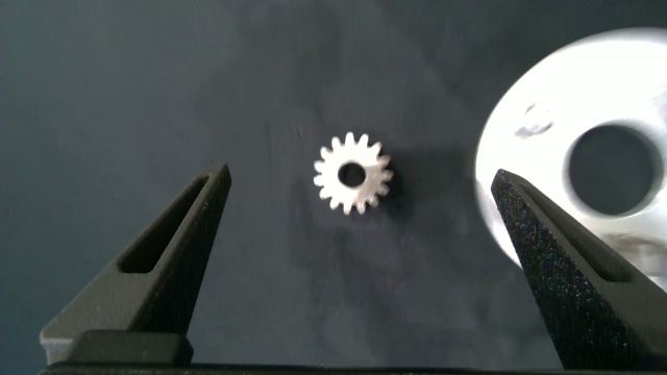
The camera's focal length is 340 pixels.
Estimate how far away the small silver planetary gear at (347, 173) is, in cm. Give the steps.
Actual size ≈ 4.0 cm
Edge pixels: (317, 171), (392, 176)
Size in pixels = √((392 − 317)² + (176 − 171)²) = 75 px
Depth = focal length × actual size / size in pixels = 340 × 4.0 / 75 = 18.1 cm
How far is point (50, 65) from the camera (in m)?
0.230
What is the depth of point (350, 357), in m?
0.211
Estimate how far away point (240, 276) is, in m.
0.218
